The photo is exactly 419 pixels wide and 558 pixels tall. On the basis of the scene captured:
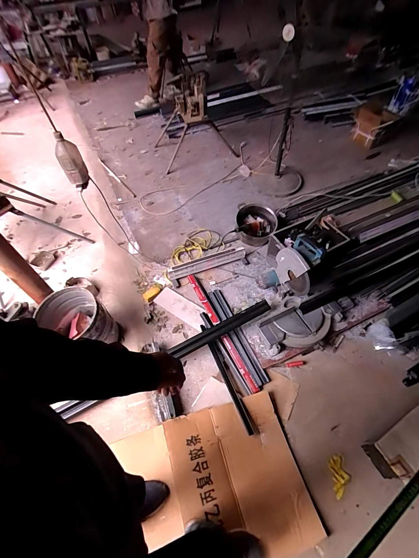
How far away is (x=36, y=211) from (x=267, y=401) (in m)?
1.990

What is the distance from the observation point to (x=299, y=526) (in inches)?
42.55

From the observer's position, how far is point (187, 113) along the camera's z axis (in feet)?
7.328

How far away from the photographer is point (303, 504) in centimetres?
112.0

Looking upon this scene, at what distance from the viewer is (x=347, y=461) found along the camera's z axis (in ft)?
3.965

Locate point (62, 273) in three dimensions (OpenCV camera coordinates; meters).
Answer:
(-0.911, -0.035, 1.716)

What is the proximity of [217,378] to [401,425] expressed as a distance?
0.790 meters

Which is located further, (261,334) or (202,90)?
(202,90)

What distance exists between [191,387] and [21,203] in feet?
5.562

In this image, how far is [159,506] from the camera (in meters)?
1.063

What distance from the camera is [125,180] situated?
2.261 metres

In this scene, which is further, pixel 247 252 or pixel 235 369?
pixel 247 252

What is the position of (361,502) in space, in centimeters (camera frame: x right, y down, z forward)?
(61.0, 89.6, 111.0)

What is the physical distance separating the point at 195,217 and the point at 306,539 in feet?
5.992

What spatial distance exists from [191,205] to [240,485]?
67.96 inches

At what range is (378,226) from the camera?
5.938ft

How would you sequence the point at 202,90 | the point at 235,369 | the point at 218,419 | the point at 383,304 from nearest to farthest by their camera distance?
1. the point at 218,419
2. the point at 235,369
3. the point at 383,304
4. the point at 202,90

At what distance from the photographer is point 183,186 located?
2267mm

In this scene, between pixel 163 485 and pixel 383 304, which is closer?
pixel 163 485

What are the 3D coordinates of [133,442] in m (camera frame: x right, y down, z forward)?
(-0.330, 0.707, 1.195)

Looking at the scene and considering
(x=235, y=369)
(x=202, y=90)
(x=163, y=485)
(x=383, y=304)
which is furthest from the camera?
(x=202, y=90)

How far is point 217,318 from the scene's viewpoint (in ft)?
5.218

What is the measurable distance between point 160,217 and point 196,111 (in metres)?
0.936
